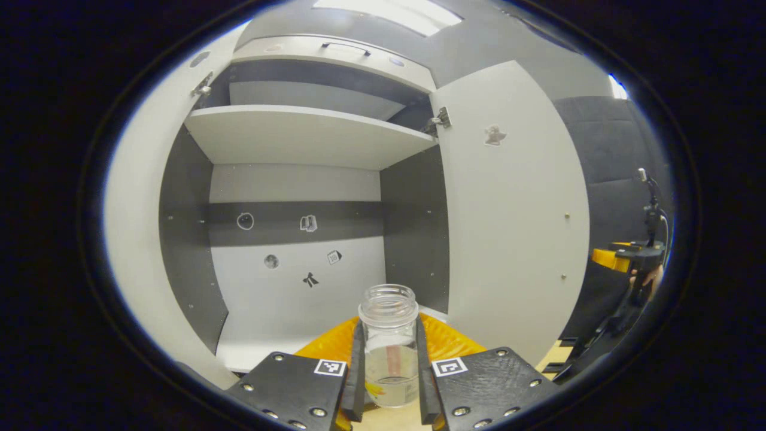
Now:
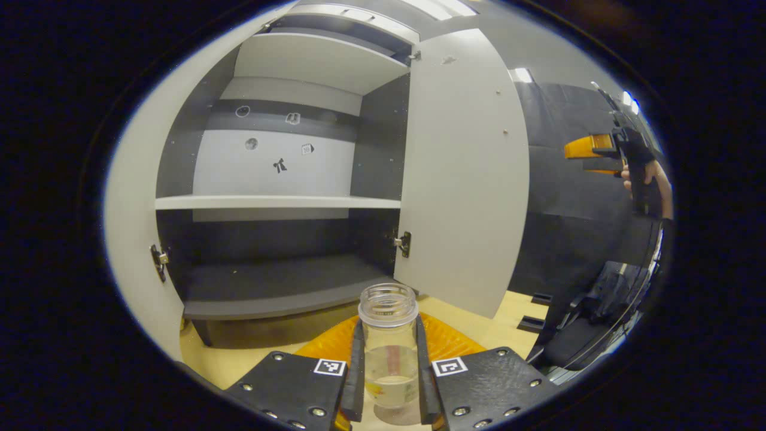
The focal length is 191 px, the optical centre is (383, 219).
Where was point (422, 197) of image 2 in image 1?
[470, 319]
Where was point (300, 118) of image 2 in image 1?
[316, 222]
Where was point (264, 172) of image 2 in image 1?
[295, 289]
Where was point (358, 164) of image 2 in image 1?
[392, 264]
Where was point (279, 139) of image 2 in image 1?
[300, 251]
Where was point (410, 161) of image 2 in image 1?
[457, 282]
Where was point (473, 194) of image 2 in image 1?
[520, 325]
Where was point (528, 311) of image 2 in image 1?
[558, 356]
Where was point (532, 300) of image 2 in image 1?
[561, 345]
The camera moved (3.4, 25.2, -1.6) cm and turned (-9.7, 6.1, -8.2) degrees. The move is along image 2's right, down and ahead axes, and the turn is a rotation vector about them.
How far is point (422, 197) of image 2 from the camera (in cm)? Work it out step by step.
Same point in image 1: (470, 319)
Lens distortion: too large to triangulate
Depth ≈ 39.1 cm
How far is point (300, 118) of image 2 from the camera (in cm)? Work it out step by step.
Same point in image 1: (316, 222)
Lens distortion: too large to triangulate
Depth ≈ 48.1 cm
